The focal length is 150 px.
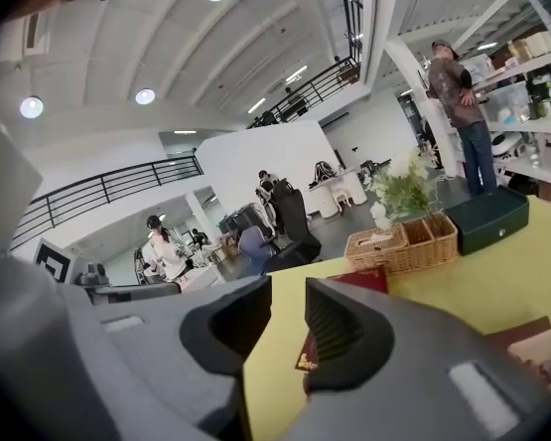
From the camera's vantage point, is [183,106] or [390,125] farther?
[183,106]

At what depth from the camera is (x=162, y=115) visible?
3619mm

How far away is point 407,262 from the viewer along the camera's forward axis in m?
0.313

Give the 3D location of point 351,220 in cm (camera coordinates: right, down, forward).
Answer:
(128.5, 2.6, 234.1)

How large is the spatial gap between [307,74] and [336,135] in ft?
8.701

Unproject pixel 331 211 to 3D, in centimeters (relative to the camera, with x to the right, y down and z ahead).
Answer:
(117.1, -18.8, 301.7)

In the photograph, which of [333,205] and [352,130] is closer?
[333,205]

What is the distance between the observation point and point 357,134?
405.9cm

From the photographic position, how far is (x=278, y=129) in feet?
10.103

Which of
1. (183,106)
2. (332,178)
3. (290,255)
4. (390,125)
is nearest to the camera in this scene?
(290,255)

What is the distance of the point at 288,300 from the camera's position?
0.521 meters

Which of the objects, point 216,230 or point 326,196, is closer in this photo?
point 326,196

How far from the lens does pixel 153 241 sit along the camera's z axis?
160.6 cm

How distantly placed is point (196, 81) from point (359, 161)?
20.372ft

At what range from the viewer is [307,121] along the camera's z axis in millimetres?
2837

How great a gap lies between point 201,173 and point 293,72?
5.077 meters

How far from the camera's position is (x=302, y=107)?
13.077ft

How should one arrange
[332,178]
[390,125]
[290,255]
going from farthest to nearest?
1. [390,125]
2. [332,178]
3. [290,255]

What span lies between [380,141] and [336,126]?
1602 millimetres

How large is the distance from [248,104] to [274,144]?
3.966 meters

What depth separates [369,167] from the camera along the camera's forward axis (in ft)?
13.673

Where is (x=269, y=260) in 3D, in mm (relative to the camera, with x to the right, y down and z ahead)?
(-66, 434, 1606)

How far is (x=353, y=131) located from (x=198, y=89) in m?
5.622
